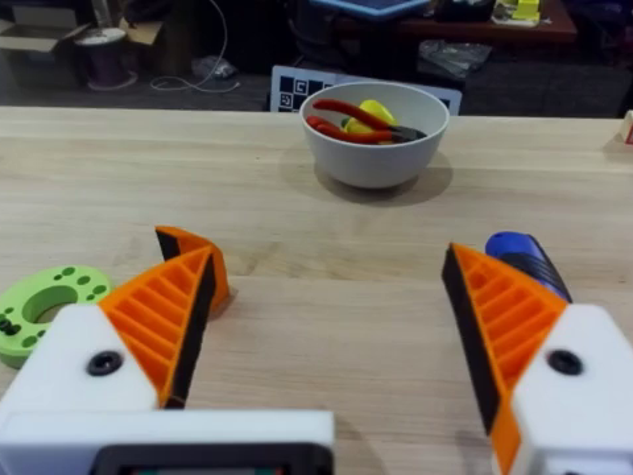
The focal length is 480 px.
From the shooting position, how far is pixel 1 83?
3.03 metres

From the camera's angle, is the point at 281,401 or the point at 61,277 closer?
the point at 281,401

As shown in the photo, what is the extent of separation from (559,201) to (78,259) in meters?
0.46

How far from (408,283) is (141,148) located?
1.205ft

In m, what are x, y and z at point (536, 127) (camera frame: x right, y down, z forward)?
(0.279, -0.140, 0.607)

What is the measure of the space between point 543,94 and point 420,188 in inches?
105.69

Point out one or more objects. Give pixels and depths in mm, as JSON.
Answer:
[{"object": "block", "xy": [178, 243], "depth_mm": 317}, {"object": "white bowl", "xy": [373, 126], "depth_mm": 494}, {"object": "lime-green holder", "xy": [41, 306], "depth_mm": 376}, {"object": "blue screwdriver", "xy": [526, 259], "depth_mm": 364}]

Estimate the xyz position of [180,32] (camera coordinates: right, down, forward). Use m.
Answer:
(-0.856, -1.289, 3.021)

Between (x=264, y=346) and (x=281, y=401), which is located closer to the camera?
(x=281, y=401)

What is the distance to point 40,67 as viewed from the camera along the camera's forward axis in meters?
3.16

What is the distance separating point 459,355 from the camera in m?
0.34

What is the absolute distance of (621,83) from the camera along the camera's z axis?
2882 mm

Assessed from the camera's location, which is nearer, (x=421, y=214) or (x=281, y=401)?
(x=281, y=401)

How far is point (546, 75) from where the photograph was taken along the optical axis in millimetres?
2980

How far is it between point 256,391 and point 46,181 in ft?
1.19

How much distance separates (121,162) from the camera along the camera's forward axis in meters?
0.56

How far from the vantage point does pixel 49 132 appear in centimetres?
61.7

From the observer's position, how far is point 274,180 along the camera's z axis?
0.52 m
